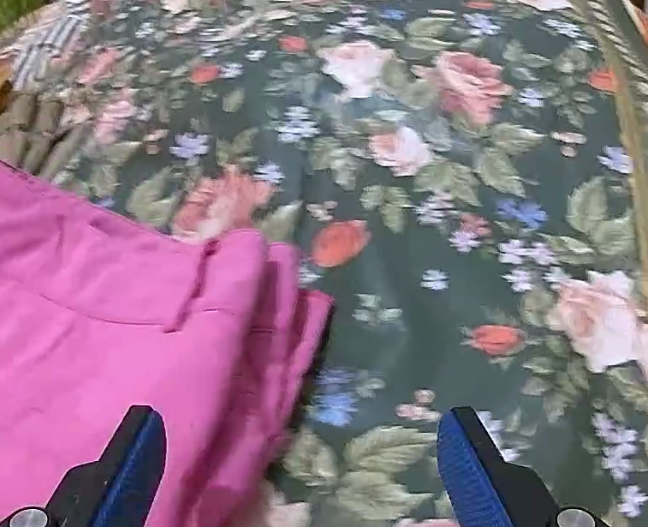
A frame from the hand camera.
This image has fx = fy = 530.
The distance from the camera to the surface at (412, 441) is 189mm.
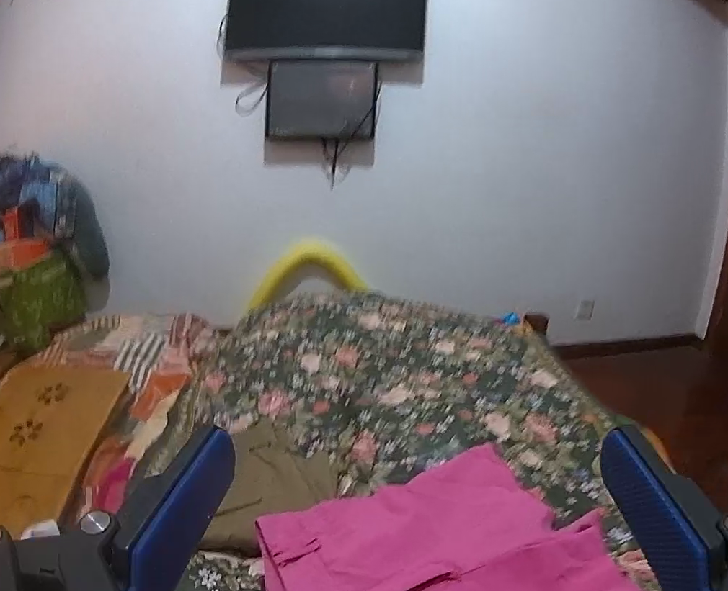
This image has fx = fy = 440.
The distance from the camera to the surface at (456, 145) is 1631mm.
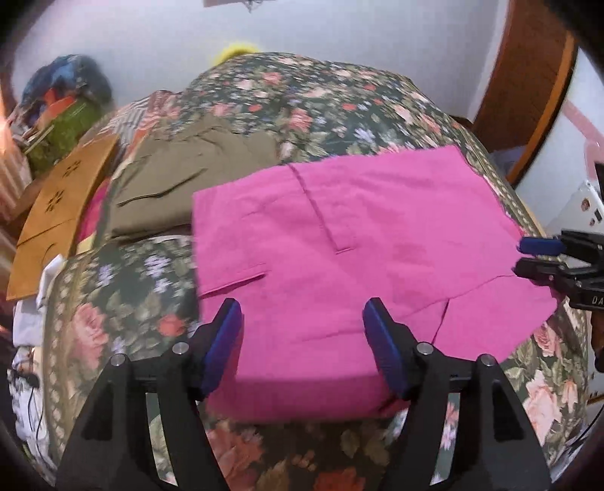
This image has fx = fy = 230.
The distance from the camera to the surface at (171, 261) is 185mm.
